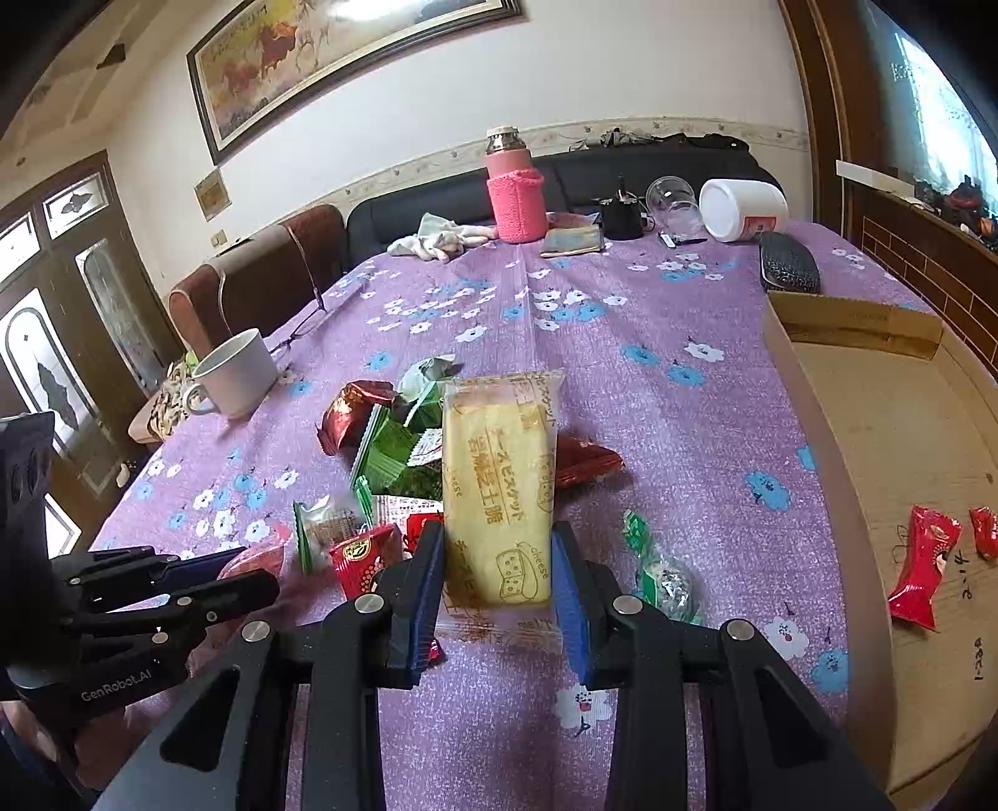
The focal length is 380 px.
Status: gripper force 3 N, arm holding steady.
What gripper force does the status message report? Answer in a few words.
3 N
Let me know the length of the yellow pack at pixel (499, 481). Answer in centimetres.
7.5 cm.
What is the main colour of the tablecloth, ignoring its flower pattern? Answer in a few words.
Purple
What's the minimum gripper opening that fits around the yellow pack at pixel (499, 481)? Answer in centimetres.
3.5 cm.
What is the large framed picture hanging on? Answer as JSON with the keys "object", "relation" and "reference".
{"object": "framed picture", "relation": "on", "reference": "wall"}
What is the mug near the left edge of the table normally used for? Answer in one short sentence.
It is used for holding drinks.
